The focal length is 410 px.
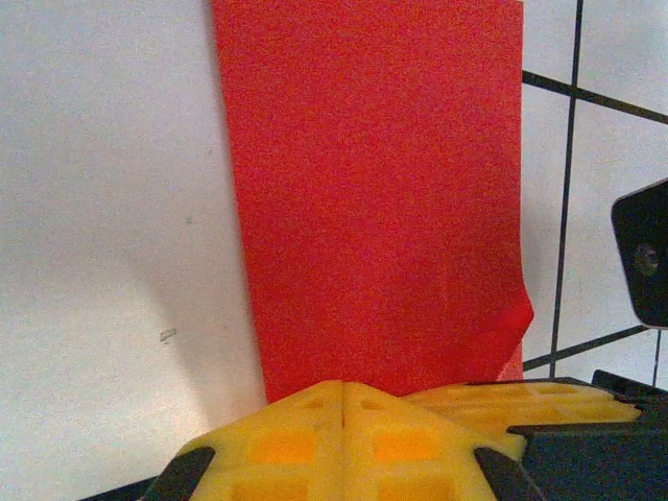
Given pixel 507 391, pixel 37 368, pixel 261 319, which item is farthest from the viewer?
pixel 507 391

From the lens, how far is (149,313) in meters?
0.080

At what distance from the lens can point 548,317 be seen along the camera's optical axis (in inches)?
6.11

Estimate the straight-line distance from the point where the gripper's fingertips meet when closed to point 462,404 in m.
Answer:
0.036

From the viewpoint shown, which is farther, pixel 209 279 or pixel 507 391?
pixel 507 391

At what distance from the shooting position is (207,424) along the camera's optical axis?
3.48 inches

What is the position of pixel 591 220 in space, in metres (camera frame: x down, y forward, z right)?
(-0.013, 0.165, 0.104)

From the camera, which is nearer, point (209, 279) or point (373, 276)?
point (209, 279)

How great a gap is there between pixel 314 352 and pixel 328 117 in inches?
2.20

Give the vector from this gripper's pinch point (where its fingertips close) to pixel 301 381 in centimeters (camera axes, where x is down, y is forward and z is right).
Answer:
(-0.3, 0.5, -0.9)

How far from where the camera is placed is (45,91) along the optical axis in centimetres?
6.8

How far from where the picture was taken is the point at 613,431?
0.263 ft

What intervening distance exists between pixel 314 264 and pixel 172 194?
3.5 centimetres

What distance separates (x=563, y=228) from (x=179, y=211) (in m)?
0.138

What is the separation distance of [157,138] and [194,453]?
56mm

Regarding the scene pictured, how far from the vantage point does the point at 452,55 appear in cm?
11.5

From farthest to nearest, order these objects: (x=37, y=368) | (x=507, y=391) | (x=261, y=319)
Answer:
(x=507, y=391) → (x=261, y=319) → (x=37, y=368)

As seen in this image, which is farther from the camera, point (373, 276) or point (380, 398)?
point (373, 276)

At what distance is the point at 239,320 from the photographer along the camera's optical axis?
90 millimetres

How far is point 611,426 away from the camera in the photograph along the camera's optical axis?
0.084m

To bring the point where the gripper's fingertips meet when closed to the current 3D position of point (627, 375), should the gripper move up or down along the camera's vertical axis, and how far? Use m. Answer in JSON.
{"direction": "down", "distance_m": 0.025}

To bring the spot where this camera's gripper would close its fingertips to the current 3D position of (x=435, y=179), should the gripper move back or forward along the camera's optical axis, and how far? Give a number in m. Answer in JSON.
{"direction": "forward", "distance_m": 0.023}

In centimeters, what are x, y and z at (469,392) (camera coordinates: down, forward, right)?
(4.0, 11.7, 3.9)

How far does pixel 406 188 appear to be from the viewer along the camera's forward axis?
111mm

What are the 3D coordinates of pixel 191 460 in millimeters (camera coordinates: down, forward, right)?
(31, 60, -21)

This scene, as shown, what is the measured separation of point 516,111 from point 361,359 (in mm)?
93

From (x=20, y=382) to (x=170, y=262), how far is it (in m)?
0.032
